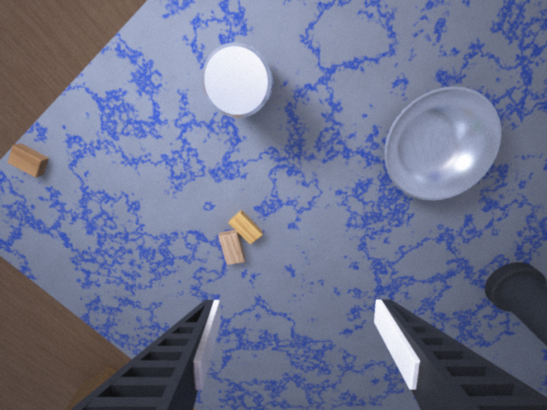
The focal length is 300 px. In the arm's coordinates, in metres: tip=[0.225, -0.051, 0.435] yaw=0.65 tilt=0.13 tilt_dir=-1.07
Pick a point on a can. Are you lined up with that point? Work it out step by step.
Can: at (237, 80)
Going straight down, the gripper lands at: (284, 148)
Offset right in the image ≈ -0.052 m
Offset up in the image ≈ 0.092 m
Image right, in the arm's axes = (cos(yaw), sin(yaw)) = (cos(0.65), sin(0.65)) = (0.796, 0.605)
Image up, in the arm's axes = (-sin(yaw), cos(yaw)) = (-0.605, 0.796)
Move = offset right * image right + offset up * image up = -0.052 * (0.796, 0.605) + 0.092 * (-0.605, 0.796) = (-0.097, 0.042) m
New position = tip + move = (0.225, -0.051) + (-0.097, 0.042) = (0.128, -0.009) m
Distance to move = sqrt((-0.097)^2 + 0.042^2) = 0.106 m
Lined up (within 0.02 m)? 0.106 >= 0.02, so no
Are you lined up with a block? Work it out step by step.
Block: at (245, 226)
Going straight down, the gripper lands at: (284, 148)
Offset right in the image ≈ -0.061 m
Offset up in the image ≈ -0.121 m
Image right, in the arm's axes = (cos(yaw), sin(yaw)) = (cos(0.65), sin(0.65)) = (0.796, 0.605)
Image up, in the arm's axes = (-sin(yaw), cos(yaw)) = (-0.605, 0.796)
Move = offset right * image right + offset up * image up = -0.061 * (0.796, 0.605) + (-0.121) * (-0.605, 0.796) = (0.025, -0.133) m
New position = tip + move = (0.225, -0.051) + (0.025, -0.133) = (0.250, -0.184) m
Distance to move = sqrt(0.025^2 + (-0.133)^2) = 0.135 m
Lined up (within 0.02 m)? 0.135 >= 0.02, so no
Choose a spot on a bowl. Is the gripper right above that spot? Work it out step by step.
Bowl: at (443, 143)
Going straight down, the gripper lands at: (284, 148)
Offset right in the image ≈ 0.230 m
Offset up in the image ≈ 0.009 m
Image right, in the arm's axes = (cos(yaw), sin(yaw)) = (cos(0.65), sin(0.65)) = (0.796, 0.605)
Image up, in the arm's axes = (-sin(yaw), cos(yaw)) = (-0.605, 0.796)
Move = offset right * image right + offset up * image up = 0.230 * (0.796, 0.605) + 0.009 * (-0.605, 0.796) = (0.178, 0.146) m
New position = tip + move = (0.225, -0.051) + (0.178, 0.146) = (0.403, 0.095) m
Distance to move = sqrt(0.178^2 + 0.146^2) = 0.230 m
Lined up (within 0.02 m)? 0.230 >= 0.02, so no
